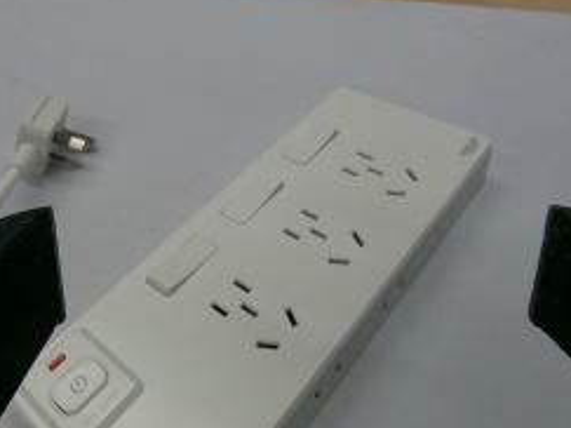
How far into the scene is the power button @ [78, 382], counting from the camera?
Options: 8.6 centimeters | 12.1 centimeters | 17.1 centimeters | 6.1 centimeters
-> 17.1 centimeters
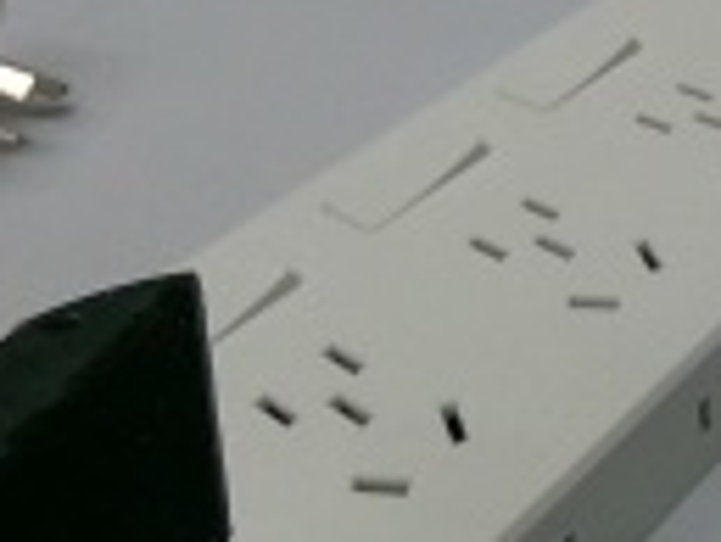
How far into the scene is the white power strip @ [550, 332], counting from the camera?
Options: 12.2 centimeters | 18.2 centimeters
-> 18.2 centimeters
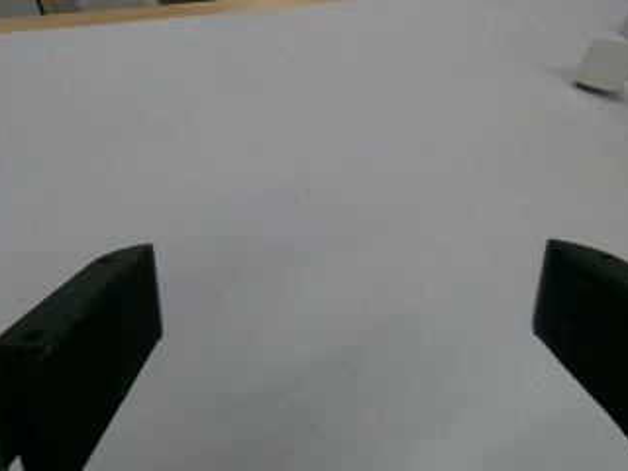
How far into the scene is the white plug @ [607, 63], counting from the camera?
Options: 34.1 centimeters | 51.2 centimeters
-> 34.1 centimeters
